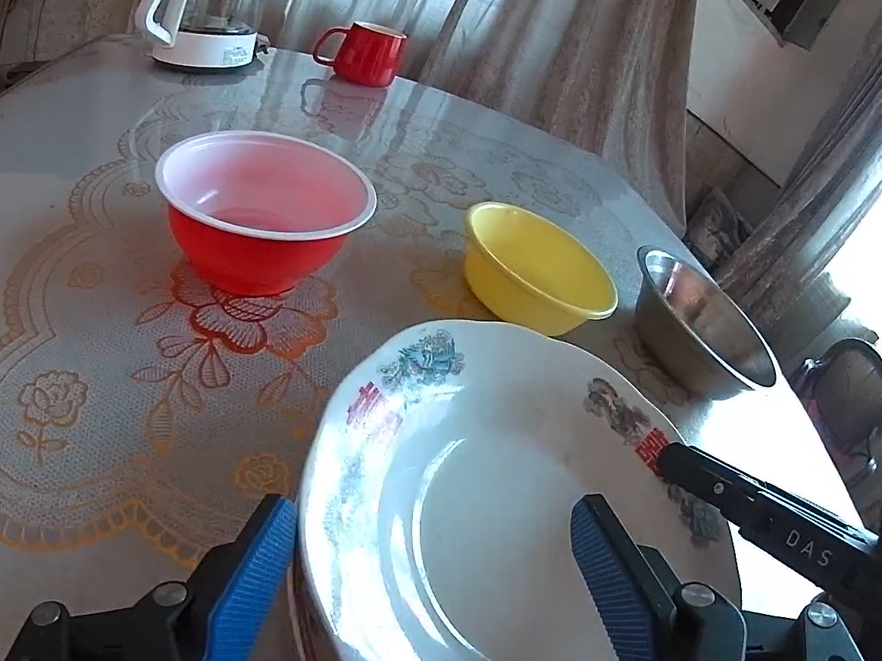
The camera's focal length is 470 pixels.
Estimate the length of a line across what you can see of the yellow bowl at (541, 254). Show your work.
Physical span ≈ 9.6 cm
Edge pixels: (467, 233), (601, 318)
Apparent span = √((601 - 467)² + (318 - 233)²) = 159 px
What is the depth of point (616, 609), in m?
0.08
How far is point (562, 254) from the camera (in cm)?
33.6
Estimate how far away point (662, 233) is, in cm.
65.0
